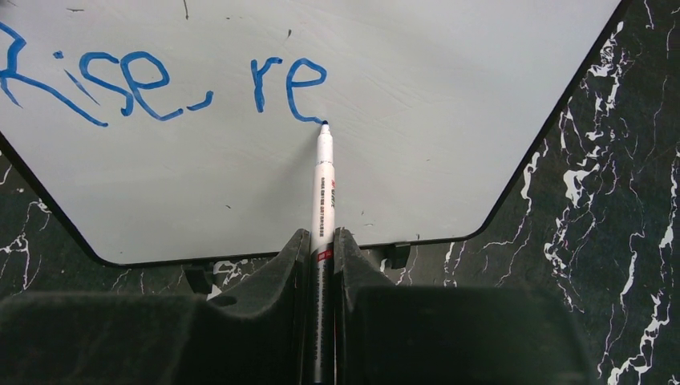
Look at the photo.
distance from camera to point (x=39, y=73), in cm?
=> 14.7 cm.
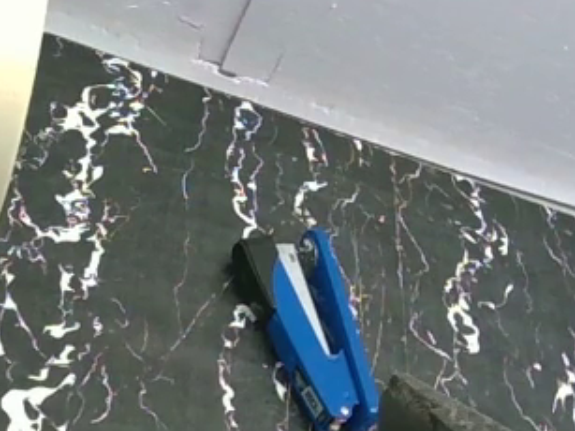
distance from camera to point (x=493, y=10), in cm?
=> 69.5 cm.
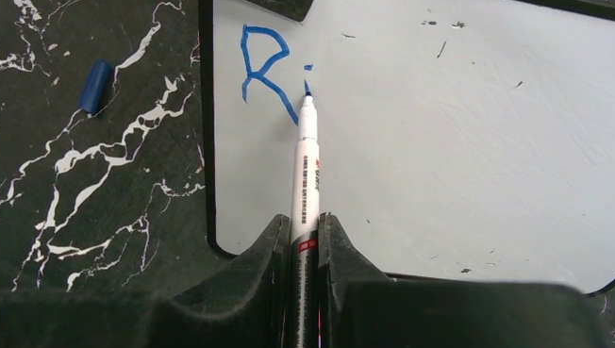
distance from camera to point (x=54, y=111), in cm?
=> 31.5 cm.
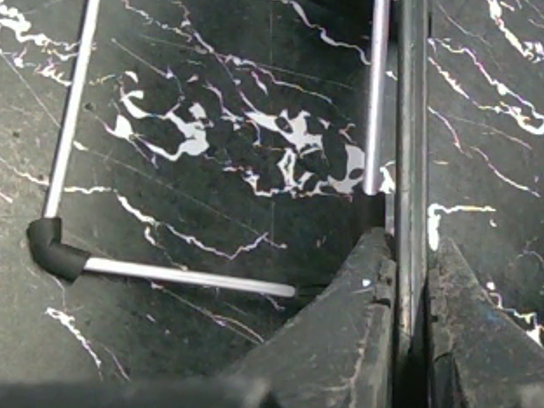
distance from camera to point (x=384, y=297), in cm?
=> 10.5 cm.
